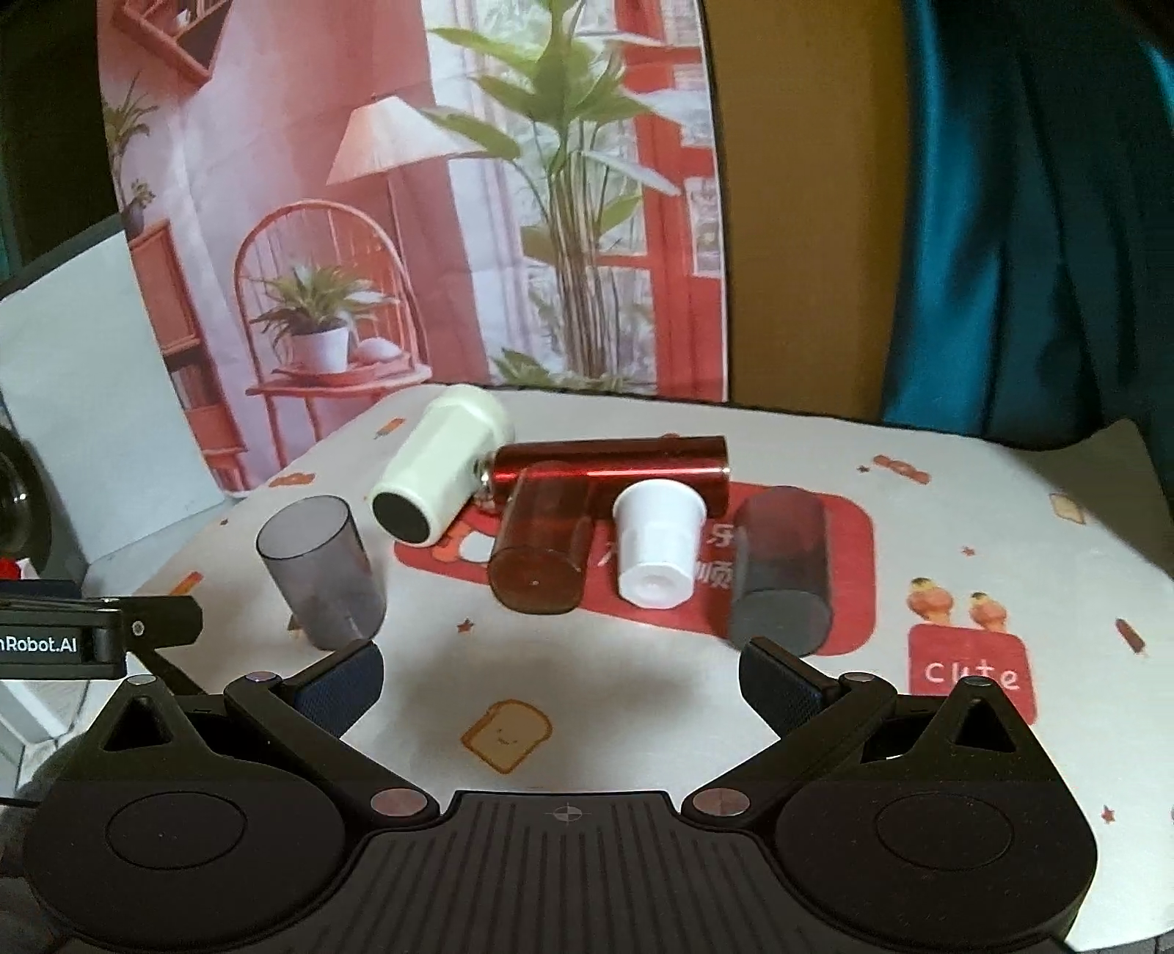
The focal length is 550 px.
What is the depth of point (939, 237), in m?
0.373
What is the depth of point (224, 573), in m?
0.443
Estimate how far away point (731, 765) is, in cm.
25.8
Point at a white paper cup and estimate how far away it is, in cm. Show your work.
Location: (658, 514)
Opposite edges: (659, 479), (659, 608)
Span in pixels = 608 - 479 = 129 px
Physical span: about 8.5 cm
Distance = focal length * physical span / span in pixels = 550 * 8.5 / 129 = 36.2 cm
